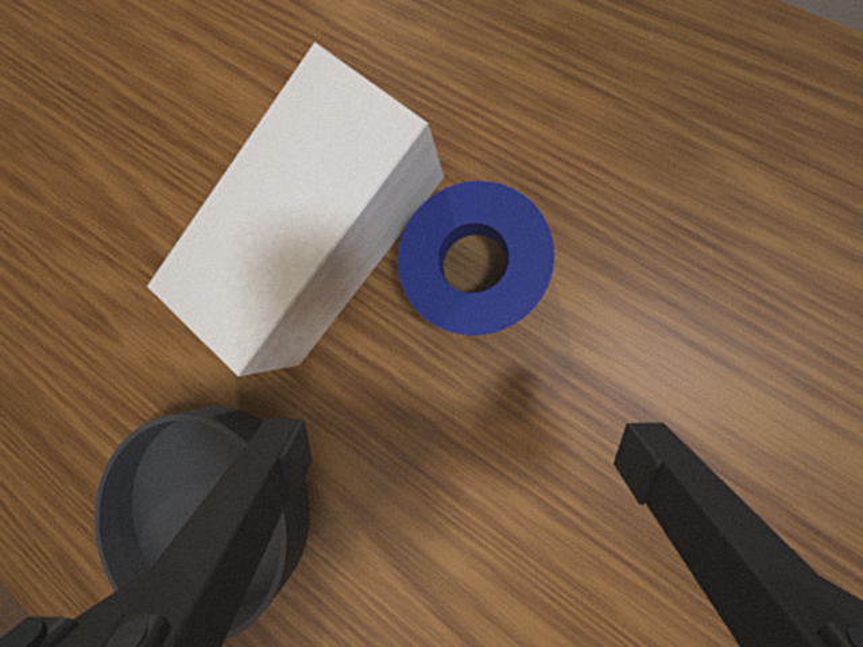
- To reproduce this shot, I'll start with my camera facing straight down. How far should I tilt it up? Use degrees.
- 10 degrees
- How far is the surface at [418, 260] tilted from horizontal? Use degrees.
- 0 degrees
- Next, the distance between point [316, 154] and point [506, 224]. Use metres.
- 0.085 meters
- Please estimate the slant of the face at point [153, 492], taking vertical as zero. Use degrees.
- 90 degrees
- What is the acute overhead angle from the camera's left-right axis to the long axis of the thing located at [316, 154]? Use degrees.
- 50 degrees
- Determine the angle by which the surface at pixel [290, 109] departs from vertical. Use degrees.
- 90 degrees
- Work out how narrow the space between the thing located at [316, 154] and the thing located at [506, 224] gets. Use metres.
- 0.007 meters
